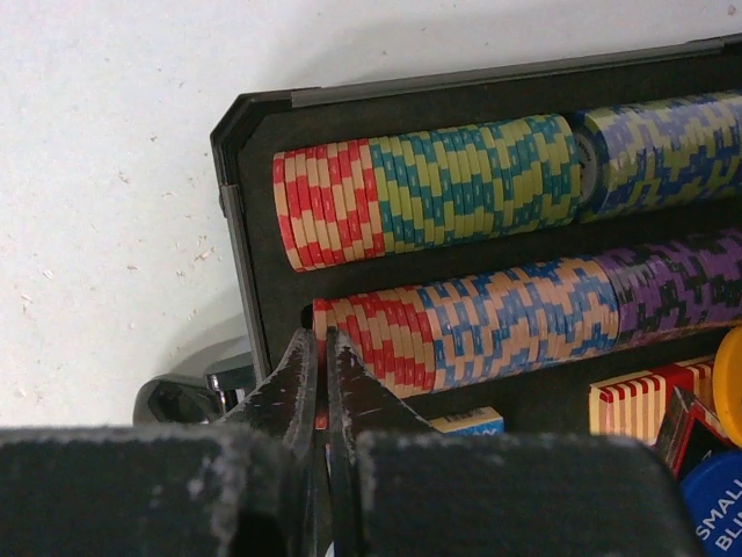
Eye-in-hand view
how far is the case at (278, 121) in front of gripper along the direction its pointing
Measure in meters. 0.057 m
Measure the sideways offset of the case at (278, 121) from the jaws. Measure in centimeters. 1.4 cm to the left
